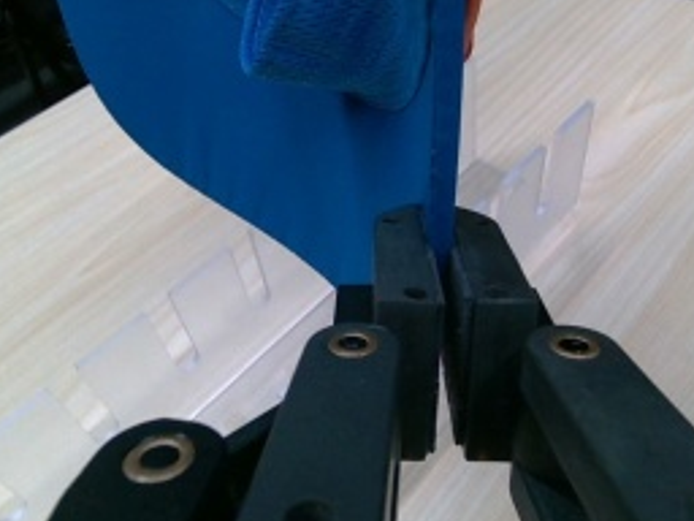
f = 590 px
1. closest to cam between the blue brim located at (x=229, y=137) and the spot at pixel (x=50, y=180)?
blue brim located at (x=229, y=137)
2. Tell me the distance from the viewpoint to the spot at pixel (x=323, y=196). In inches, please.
6.8
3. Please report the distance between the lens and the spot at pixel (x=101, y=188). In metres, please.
0.370
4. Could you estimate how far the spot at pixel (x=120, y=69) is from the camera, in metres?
0.177
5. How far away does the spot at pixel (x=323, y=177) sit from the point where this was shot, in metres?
0.169
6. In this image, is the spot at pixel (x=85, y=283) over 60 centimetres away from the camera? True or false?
False.
